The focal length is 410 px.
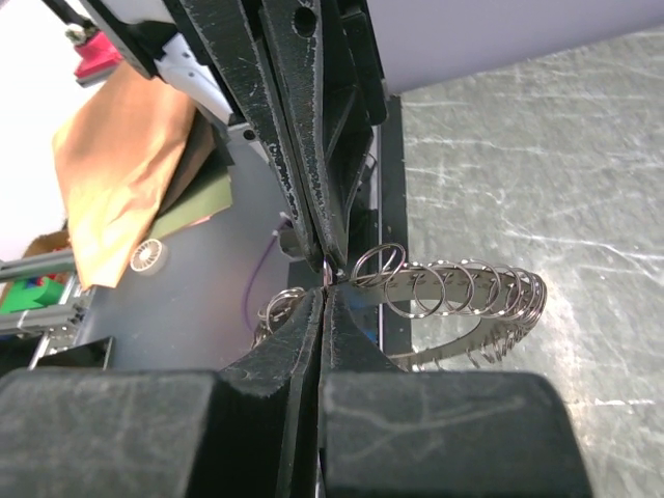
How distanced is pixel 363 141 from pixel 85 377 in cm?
16.3

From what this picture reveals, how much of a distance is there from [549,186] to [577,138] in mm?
84

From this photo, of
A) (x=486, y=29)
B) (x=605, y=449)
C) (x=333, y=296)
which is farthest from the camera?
(x=486, y=29)

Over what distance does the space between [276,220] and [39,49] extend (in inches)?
40.70

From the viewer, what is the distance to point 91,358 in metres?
0.61

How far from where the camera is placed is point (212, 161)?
760mm

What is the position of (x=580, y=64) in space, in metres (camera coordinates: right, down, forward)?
(0.349, -0.264, 0.584)

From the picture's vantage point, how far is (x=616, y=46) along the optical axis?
1.902ft

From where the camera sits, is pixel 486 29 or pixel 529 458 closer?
pixel 529 458

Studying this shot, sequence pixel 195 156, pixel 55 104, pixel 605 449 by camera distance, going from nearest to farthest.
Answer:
pixel 605 449, pixel 195 156, pixel 55 104

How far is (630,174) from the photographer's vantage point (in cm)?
47.2

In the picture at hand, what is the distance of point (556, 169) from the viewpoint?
51.0cm

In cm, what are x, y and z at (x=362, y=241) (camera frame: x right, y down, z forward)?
(3.1, -0.8, 55.2)

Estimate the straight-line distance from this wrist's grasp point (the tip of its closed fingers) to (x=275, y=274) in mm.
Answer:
434

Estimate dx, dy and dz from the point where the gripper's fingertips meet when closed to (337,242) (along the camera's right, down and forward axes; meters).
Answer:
(0.005, -0.020, -0.009)

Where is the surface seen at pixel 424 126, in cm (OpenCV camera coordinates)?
(13.2, -18.7, 63.0)

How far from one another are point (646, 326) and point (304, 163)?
40.9cm

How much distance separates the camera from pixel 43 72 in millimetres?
1148

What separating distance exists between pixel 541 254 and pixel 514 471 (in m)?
0.48

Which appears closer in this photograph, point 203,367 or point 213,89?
point 213,89

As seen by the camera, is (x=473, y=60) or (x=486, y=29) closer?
(x=486, y=29)

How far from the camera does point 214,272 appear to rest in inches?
24.38

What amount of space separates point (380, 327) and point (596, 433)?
0.23m

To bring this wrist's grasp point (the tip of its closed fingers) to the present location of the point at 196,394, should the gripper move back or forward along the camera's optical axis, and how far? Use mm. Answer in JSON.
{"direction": "back", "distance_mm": 116}

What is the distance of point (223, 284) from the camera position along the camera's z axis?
599mm

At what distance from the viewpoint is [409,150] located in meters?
0.61

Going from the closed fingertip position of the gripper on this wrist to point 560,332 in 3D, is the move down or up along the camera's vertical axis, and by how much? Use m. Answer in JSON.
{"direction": "down", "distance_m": 0.068}
